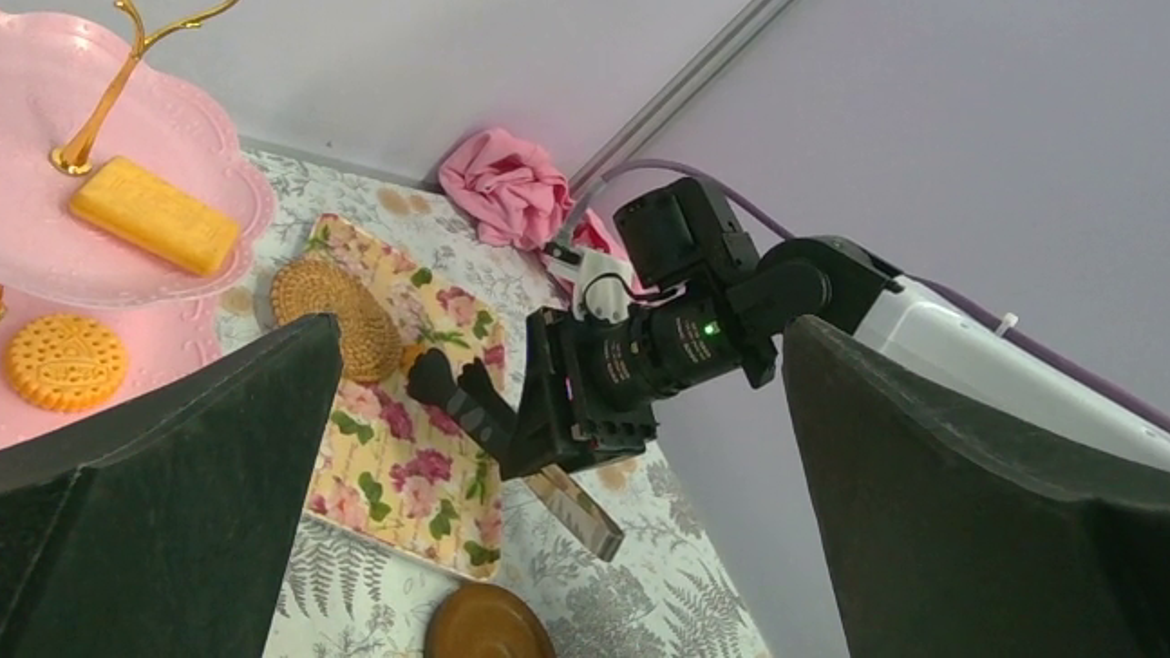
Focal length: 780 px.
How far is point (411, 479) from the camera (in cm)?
58.4
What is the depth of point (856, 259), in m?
0.425
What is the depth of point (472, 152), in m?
0.885
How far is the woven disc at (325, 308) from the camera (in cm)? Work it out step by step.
True span: about 12.2 cm
Edges: (280, 271), (397, 366)
Apparent span = sqrt((397 - 280)^2 + (366 - 271)^2) = 151 px
Depth = focal length * true span / apparent span = 780 * 12.2 / 151 = 63.0 cm
